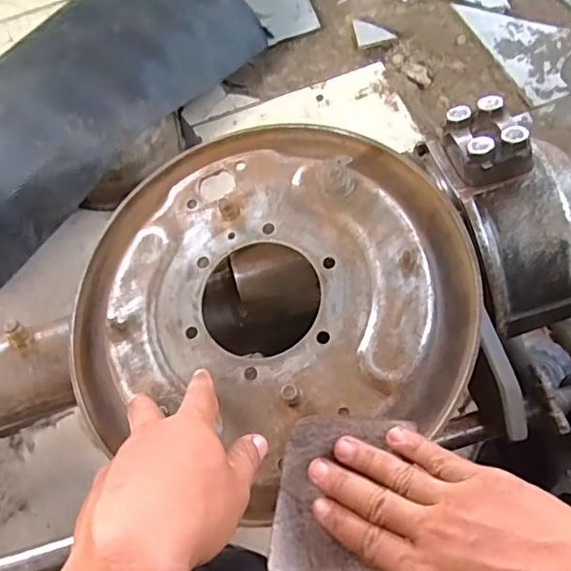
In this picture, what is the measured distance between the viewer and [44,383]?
0.440 m

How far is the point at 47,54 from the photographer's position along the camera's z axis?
2.690 ft

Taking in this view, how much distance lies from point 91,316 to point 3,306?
1.506ft

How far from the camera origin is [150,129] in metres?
0.806

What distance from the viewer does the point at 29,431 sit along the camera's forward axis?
0.747 metres

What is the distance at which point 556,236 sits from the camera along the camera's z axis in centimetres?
40.9

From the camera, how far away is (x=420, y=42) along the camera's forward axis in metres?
0.971

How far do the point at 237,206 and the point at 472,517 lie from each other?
0.907ft

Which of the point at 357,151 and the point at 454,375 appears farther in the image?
the point at 357,151

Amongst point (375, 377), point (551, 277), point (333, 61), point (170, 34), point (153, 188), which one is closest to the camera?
point (375, 377)

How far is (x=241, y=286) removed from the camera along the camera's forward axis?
0.433 meters

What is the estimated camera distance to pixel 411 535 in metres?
0.304

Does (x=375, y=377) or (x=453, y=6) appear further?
(x=453, y=6)

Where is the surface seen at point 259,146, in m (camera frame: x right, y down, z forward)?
(-0.022, -0.117, 0.469)

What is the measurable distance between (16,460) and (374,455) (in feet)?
1.935

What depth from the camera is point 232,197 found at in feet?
1.452

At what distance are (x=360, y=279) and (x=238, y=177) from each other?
13.5 cm

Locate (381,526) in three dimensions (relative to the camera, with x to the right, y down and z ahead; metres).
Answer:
(0.056, 0.140, 0.316)

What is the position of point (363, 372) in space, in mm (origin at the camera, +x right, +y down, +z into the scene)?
(53, 58, 370)

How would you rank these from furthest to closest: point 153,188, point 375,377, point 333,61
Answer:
point 333,61 > point 153,188 > point 375,377

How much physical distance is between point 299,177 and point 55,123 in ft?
1.615

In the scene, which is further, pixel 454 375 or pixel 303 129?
pixel 303 129

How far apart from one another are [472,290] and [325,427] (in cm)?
14.1
